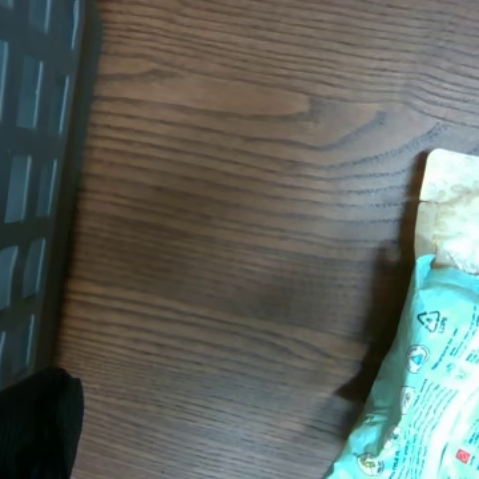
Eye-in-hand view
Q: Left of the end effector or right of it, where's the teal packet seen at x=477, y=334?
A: The answer is right.
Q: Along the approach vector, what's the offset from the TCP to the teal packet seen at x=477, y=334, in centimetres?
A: 7.4 cm in the pointing direction.
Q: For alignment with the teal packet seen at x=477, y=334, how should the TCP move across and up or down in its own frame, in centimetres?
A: Move 8.2 cm right and 4.2 cm down.
